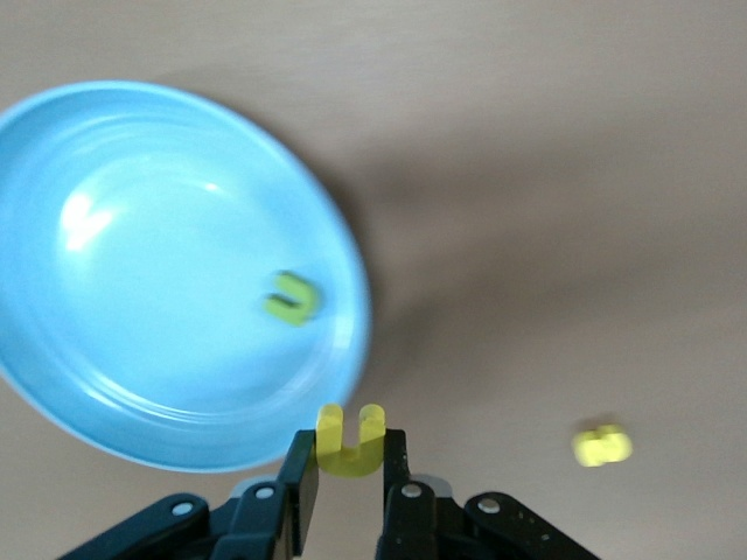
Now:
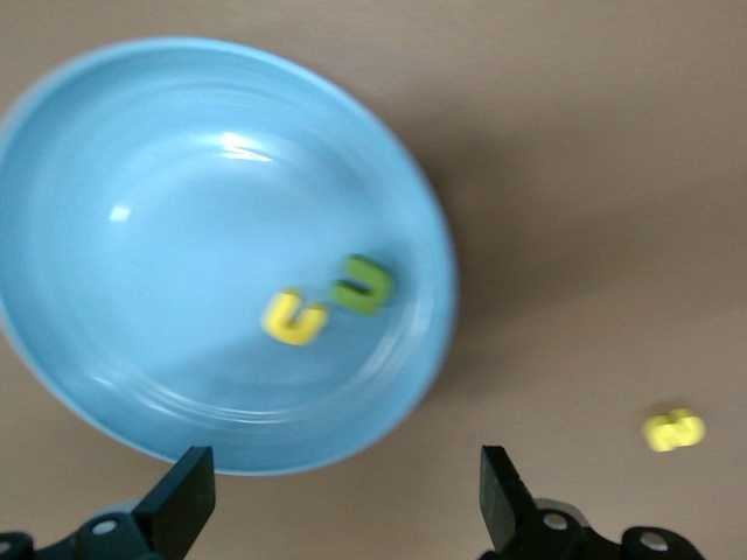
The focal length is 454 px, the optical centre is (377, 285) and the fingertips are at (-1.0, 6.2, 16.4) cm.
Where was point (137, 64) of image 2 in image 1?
[77, 103]
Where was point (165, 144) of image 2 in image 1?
[115, 171]
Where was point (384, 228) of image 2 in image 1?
[308, 247]
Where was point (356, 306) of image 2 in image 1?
[286, 317]
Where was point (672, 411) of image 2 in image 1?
[601, 427]
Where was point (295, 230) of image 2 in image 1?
[233, 248]
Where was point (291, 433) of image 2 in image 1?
[237, 433]
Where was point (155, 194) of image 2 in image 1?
[111, 215]
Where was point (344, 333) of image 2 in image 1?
[279, 342]
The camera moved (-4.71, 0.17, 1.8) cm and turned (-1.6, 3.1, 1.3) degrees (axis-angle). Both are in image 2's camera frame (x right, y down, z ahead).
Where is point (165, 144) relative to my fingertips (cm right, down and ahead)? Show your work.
In image 1: (115, 171)
Lens distortion: small
With the camera's turn undone = (115, 171) rotated by (1.6, -3.1, -1.3) degrees = (76, 160)
Parallax in x = 76 - 165 = -89 px
Pixels from centre = 76 - 377 = -301 px
Depth = (focal length · move right - pixels from centre · move ahead) / parallax = (454 · (-4.71) - (-301) · 1.8) / (-89) = (-2138.34 - (-541.8)) / (-89) = -1596.54 / (-89) = 17.9 cm
Right of the camera = (x - centre x) · depth / focal length = (165 - 377) · 17.9 / 454 = -8.4 cm
Down from the camera = (y - centre y) · depth / focal length = (144 - 285) · 17.9 / 454 = -5.6 cm
Offset = (right, down, depth) - fingertips = (-8.4, -5.6, 17.9) - (-1.0, 6.2, 16.4) = (-7.4, -11.8, 1.5) cm
If I closed now, would that point be between the fingertips? no
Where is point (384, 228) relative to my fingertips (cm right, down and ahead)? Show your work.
In image 1: (308, 247)
Lens distortion: small
With the camera's turn undone = (308, 247) rotated by (1.6, -3.1, -1.3) degrees = (281, 236)
Parallax in x = 281 - 384 = -103 px
Pixels from centre = 281 - 377 = -96 px
Depth = (focal length · move right - pixels from centre · move ahead) / parallax = (454 · (-4.71) - (-96) · 1.8) / (-103) = (-2138.34 - (-172.8)) / (-103) = -1965.54 / (-103) = 19.1 cm
Right of the camera = (x - centre x) · depth / focal length = (384 - 377) · 19.1 / 454 = 0.3 cm
Down from the camera = (y - centre y) · depth / focal length = (228 - 285) · 19.1 / 454 = -2.4 cm
Offset = (right, down, depth) - fingertips = (0.3, -2.4, 19.1) - (-1.0, 6.2, 16.4) = (1.3, -8.6, 2.7) cm
If I closed now, would that point be between the fingertips? no
